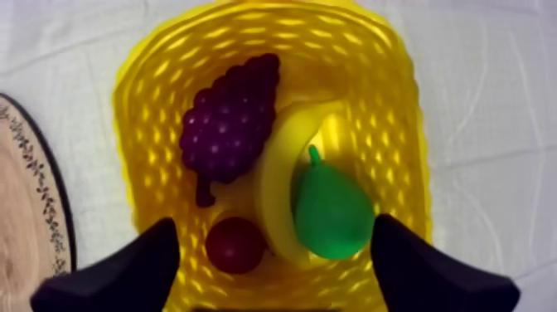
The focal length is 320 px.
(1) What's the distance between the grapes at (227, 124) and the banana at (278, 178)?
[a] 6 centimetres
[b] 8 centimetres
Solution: [a]
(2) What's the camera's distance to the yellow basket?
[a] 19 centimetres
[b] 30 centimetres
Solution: [a]
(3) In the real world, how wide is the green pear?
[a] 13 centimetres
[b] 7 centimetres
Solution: [b]
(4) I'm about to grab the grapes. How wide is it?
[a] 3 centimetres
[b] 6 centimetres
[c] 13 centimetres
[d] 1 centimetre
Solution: [b]
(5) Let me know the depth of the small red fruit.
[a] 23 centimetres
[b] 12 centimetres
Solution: [a]
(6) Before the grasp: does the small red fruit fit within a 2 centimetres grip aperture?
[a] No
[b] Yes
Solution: [a]
